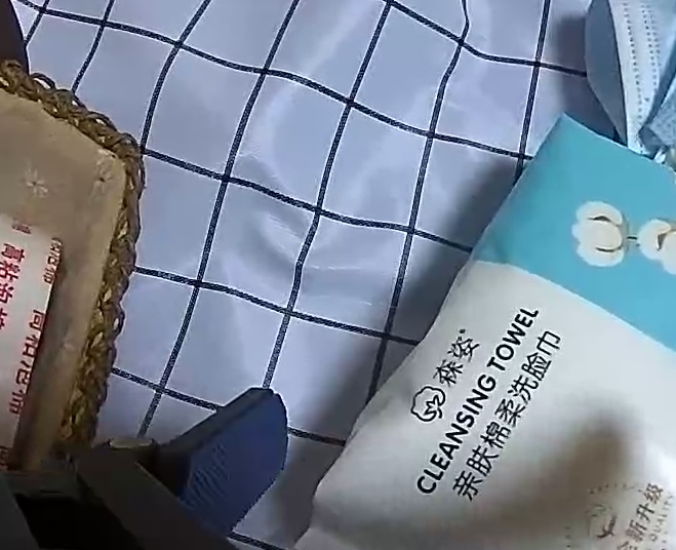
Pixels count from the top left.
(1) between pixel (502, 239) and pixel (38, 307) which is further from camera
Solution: pixel (502, 239)
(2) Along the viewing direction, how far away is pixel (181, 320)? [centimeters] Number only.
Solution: 26.0
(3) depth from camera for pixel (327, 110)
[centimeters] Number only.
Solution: 26.4
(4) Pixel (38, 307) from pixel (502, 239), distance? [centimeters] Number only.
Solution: 12.5
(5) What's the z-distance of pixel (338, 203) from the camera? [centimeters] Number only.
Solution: 26.7
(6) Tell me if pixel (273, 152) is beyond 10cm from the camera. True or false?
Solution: True.
